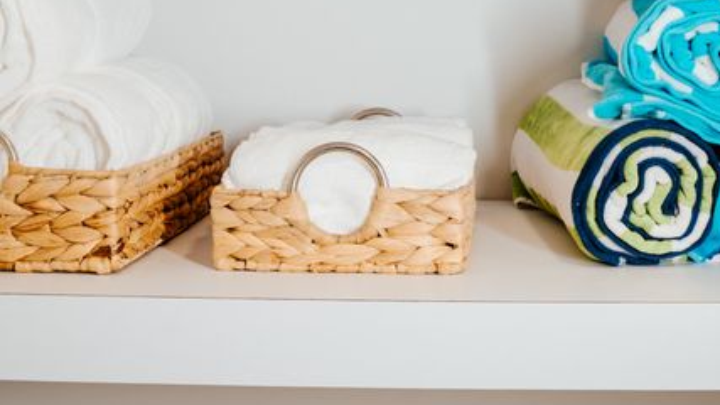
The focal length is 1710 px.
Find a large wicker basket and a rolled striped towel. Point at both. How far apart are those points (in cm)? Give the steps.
Large wicker basket: pixel (366, 248), depth ≈ 178.5 cm
Rolled striped towel: pixel (617, 181), depth ≈ 178.7 cm
Offset across the image ≈ 27.2 cm
Depth offset = 178.7 - 178.5 = 0.2 cm
Distance = sqrt(offset across the image^2 + depth offset^2) = sqrt(27.2^2 + 0.2^2) = 27.2 cm
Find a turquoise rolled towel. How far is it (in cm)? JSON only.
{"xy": [693, 64], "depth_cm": 181.4}
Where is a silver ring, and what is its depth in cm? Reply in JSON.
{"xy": [339, 147], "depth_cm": 177.4}
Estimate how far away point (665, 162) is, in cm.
179.9
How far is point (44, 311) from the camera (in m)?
1.684
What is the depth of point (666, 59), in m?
1.812
